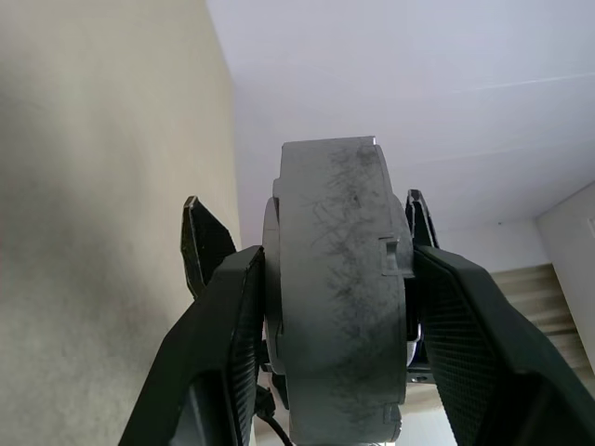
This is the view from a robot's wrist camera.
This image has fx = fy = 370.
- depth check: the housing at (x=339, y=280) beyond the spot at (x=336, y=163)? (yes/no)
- No.
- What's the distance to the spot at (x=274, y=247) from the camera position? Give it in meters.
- 0.10 m.
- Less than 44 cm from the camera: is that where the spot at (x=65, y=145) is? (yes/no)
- Yes.
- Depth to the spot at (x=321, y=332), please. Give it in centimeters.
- 8 cm.
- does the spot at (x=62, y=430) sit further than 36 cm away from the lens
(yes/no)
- No.
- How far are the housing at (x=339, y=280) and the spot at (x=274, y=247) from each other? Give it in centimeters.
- 2 cm.
